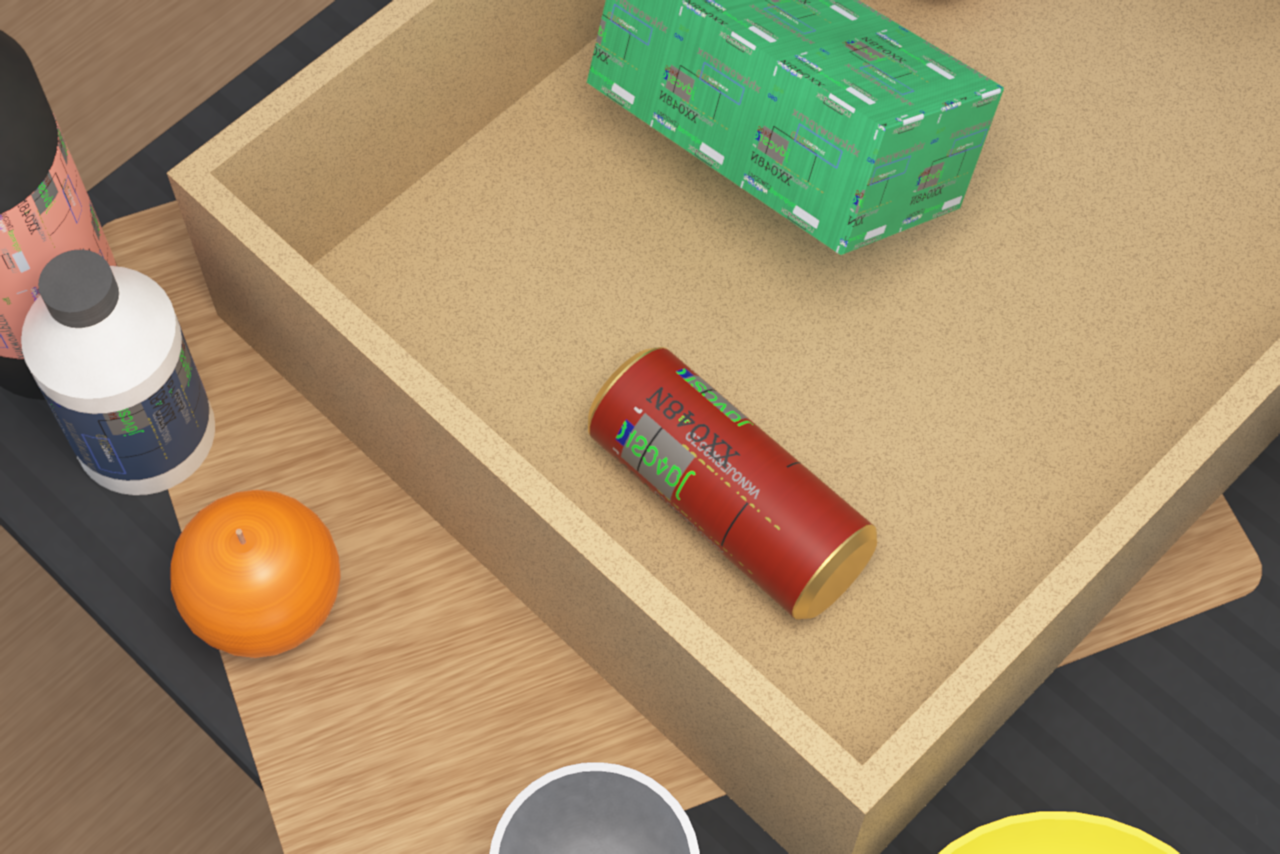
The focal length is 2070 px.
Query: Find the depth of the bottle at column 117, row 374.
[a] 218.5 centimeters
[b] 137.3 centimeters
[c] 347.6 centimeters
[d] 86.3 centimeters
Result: [d] 86.3 centimeters
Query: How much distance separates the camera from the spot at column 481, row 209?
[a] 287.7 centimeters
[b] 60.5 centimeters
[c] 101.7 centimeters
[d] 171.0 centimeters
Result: [c] 101.7 centimeters
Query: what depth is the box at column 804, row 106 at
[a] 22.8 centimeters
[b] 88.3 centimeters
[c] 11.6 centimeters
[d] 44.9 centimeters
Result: [b] 88.3 centimeters
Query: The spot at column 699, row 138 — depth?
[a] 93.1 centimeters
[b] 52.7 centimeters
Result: [a] 93.1 centimeters
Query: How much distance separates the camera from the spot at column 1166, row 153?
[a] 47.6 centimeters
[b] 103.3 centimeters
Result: [b] 103.3 centimeters
